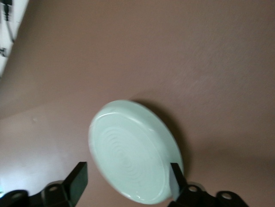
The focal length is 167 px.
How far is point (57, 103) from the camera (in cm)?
43.8
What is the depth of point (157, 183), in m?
0.239
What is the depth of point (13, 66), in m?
0.597
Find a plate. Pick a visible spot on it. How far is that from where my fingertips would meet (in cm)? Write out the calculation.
Where the fingertips would meet: at (128, 168), depth ≈ 16.4 cm
Plate: at (127, 169), depth ≈ 28.3 cm
Forward = object depth − fingertip depth = 28.3 − 16.4 = 11.9 cm
Right of the fingertips ≈ -0.8 cm
Down from the fingertips ≈ 4.6 cm
Total distance = √(forward² + right² + down²) = √(11.9² + (-0.8)² + 4.6²) = 12.8 cm
